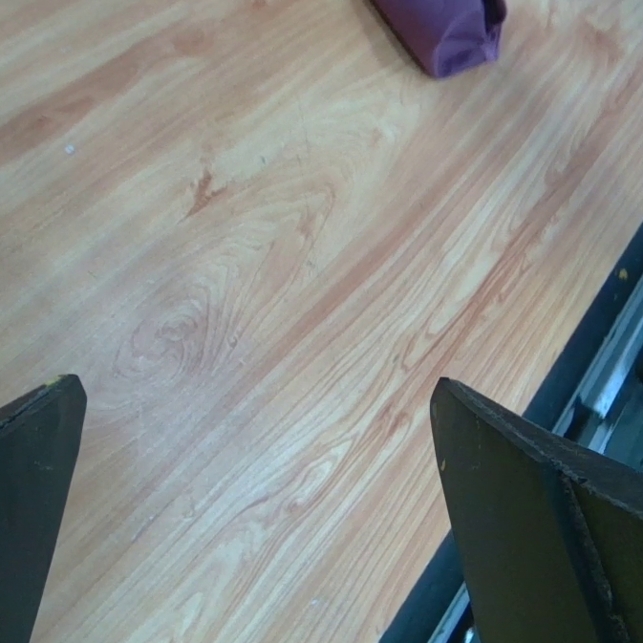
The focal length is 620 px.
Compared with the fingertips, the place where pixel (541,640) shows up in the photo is lower.
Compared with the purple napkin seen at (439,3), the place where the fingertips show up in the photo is lower.
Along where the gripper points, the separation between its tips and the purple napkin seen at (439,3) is 10.2 in.
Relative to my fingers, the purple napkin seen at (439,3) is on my right.
